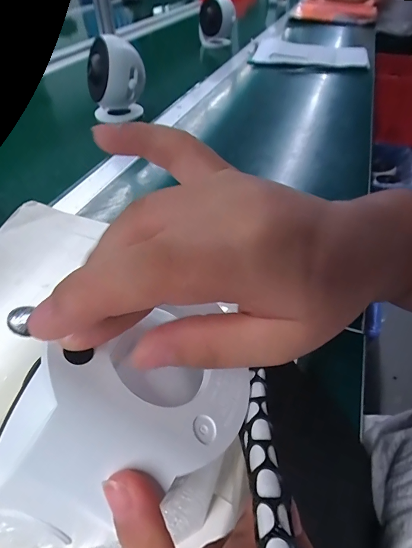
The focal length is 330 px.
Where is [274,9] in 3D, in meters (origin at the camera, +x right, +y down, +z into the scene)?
(0.319, -1.240, 1.514)

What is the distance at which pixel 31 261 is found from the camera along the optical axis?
35.5 centimetres

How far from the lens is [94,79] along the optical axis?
1.894ft

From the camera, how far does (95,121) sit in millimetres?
640

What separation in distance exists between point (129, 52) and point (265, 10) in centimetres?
144.2

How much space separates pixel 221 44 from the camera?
99.4cm

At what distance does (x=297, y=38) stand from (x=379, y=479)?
1982 millimetres

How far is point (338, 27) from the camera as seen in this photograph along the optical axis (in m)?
1.492

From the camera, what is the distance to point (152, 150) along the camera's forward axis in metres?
0.129

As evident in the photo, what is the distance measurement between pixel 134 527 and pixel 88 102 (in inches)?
27.04

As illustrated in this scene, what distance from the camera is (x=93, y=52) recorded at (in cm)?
56.2

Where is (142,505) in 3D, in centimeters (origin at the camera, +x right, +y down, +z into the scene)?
(-2.0, 7.3, 10.8)

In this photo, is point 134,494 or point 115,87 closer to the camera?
point 134,494

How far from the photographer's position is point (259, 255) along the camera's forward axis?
97 millimetres

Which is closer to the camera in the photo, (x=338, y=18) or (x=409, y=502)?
(x=409, y=502)

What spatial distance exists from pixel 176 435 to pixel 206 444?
1.4 cm

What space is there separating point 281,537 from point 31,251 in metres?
0.349

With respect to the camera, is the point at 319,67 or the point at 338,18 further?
the point at 338,18

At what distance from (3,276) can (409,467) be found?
38.0 cm

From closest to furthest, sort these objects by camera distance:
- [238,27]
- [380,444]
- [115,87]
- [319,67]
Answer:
1. [380,444]
2. [115,87]
3. [319,67]
4. [238,27]

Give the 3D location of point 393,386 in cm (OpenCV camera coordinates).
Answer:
(60.0, 35.8, 106.4)

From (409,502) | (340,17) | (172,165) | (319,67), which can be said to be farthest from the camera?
(340,17)

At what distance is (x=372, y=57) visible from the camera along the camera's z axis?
2.781 ft
